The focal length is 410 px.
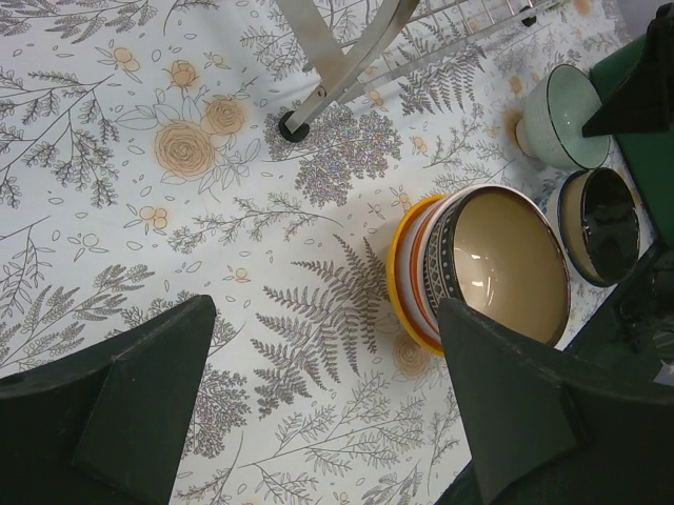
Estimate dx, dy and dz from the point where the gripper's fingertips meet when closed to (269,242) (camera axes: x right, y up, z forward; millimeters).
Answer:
(-42, 28, 151)

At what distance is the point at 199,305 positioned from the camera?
136mm

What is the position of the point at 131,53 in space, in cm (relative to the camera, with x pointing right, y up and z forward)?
(-13.2, 13.6, 27.2)

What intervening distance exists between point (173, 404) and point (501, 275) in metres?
0.260

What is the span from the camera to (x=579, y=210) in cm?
37.2

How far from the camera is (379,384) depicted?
32.7cm

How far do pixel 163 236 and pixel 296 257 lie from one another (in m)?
0.094

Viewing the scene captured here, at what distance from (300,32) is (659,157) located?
517 millimetres

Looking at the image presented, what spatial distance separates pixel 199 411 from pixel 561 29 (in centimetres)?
62.5

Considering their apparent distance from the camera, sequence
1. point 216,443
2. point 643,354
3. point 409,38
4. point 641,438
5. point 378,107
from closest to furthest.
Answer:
point 641,438, point 216,443, point 378,107, point 409,38, point 643,354

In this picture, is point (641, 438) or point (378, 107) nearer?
point (641, 438)

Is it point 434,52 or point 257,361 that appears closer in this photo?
point 257,361

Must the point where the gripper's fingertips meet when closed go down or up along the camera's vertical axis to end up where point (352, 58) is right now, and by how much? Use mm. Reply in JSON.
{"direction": "up", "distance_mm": 130}

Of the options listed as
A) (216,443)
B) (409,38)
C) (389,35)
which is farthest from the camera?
(409,38)

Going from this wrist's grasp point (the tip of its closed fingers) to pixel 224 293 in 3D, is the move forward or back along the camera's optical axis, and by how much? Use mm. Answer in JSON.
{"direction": "forward", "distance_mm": 130}

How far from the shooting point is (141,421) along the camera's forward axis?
0.094 m

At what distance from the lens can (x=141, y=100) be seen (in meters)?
0.272

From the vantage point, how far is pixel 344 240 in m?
0.331

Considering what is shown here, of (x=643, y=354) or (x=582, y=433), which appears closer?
(x=582, y=433)

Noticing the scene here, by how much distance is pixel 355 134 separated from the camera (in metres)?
0.352

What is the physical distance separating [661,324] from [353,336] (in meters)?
0.477

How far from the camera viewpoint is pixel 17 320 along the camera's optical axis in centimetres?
22.3

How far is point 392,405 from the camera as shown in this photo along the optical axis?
33.0 cm

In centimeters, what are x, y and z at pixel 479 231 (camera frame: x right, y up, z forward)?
(10.8, 1.7, 29.4)

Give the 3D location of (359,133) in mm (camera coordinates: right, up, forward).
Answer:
(27, 106, 354)

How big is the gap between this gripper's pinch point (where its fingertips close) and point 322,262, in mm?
170

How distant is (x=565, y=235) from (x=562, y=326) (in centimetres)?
14.7
